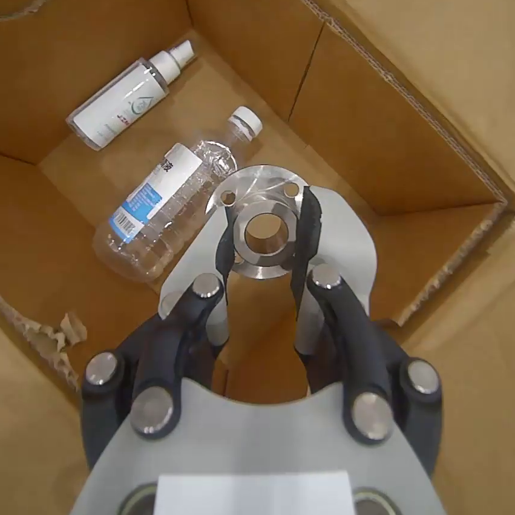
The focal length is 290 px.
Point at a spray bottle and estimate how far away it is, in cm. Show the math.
Location: (122, 98)
Opposite edges: (79, 137), (192, 46)
Size in the image = √((192 - 79)² + (137 - 46)²) = 145 px
Real size ≈ 13.9 cm
Distance = focal length · real size / size in the image = 290 · 13.9 / 145 = 27.8 cm
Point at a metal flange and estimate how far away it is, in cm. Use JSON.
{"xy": [254, 183], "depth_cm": 12.5}
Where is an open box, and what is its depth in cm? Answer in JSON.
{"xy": [376, 116], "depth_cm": 17.8}
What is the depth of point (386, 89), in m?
0.154
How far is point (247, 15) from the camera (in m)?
0.203
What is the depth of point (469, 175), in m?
0.155
